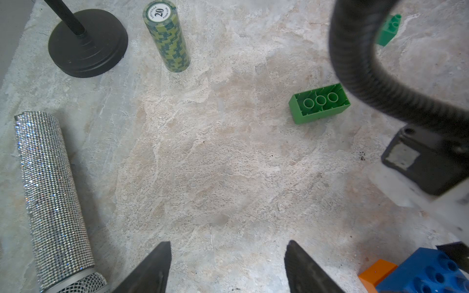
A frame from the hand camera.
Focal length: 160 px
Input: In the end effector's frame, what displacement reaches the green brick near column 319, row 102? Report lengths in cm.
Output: Right: 11.6 centimetres / up: 4.8 centimetres / forward: 15.0 centimetres
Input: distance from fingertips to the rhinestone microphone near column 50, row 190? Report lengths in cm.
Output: 19.5 centimetres
